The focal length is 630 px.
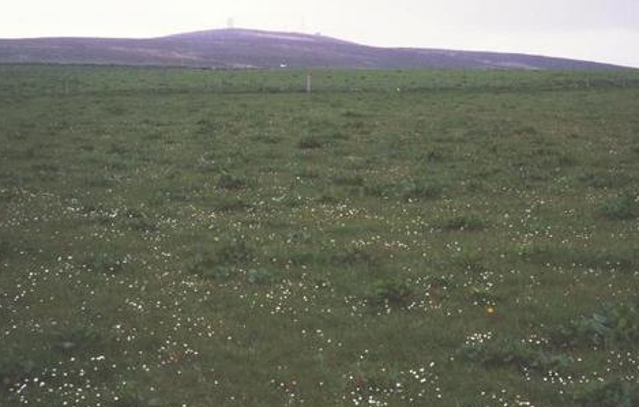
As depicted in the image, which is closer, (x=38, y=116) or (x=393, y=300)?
(x=393, y=300)

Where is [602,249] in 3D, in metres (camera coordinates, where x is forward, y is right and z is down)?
(13.03, 5.96, 0.97)

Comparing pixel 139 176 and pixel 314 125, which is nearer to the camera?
pixel 139 176

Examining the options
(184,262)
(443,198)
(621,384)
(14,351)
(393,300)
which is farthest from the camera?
(443,198)

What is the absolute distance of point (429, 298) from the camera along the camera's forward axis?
11.2 m

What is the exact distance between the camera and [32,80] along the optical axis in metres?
60.2

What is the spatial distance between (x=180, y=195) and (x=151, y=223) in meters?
3.02

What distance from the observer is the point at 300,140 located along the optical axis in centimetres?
2709

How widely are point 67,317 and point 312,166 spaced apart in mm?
12959

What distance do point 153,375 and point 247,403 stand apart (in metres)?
1.57

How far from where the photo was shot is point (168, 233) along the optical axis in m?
15.3

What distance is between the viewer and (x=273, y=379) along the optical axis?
28.7 ft

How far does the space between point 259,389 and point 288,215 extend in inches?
331

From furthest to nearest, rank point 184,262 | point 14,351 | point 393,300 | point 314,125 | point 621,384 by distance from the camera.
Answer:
point 314,125 > point 184,262 > point 393,300 > point 14,351 > point 621,384

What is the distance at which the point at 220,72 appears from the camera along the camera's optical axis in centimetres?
7933

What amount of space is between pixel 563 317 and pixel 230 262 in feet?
21.8

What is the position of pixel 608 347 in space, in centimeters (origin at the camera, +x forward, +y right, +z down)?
(919, 427, 214)

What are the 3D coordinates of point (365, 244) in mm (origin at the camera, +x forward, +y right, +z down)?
(14109, 1043, 913)

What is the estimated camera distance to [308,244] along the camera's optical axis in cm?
1414

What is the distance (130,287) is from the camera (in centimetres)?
1197

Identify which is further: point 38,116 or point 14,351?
point 38,116

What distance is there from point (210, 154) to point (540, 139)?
14.1m

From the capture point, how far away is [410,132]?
3011cm
